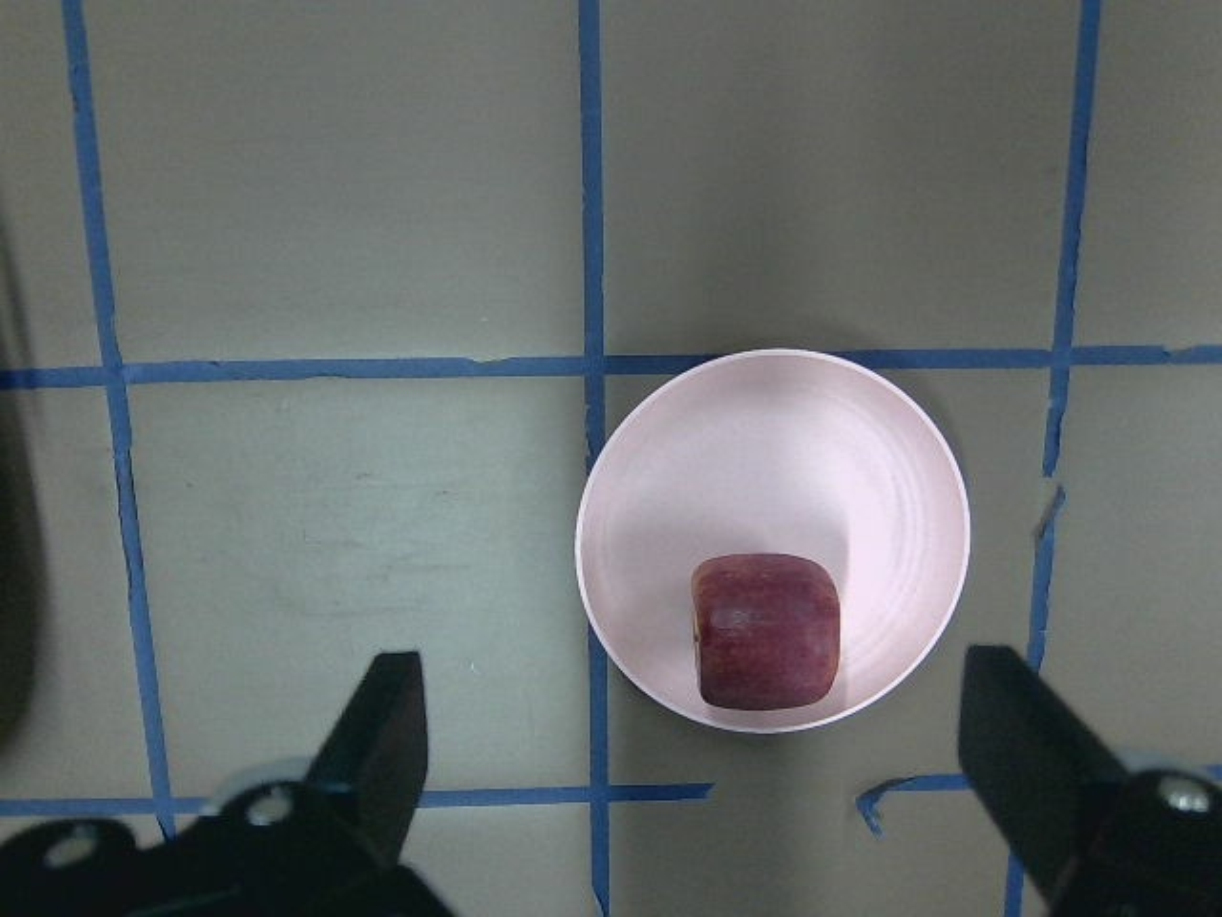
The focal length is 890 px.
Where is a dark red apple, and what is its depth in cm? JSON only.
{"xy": [766, 606], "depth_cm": 39.9}
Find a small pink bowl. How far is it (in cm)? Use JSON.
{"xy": [766, 449], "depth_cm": 46.0}
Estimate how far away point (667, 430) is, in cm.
45.1
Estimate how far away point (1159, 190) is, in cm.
44.6
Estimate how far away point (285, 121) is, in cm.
42.6
